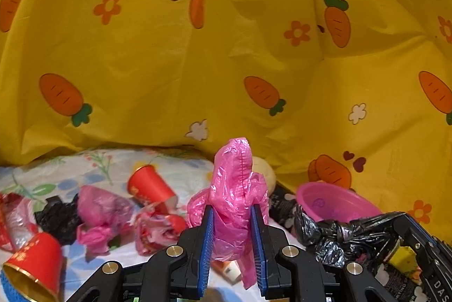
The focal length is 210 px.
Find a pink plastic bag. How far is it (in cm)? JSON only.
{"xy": [235, 202], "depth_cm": 11.6}
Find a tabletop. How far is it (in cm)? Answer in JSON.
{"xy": [110, 164], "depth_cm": 44.1}
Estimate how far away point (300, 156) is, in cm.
72.4
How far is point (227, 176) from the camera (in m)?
0.121
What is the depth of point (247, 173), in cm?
12.5
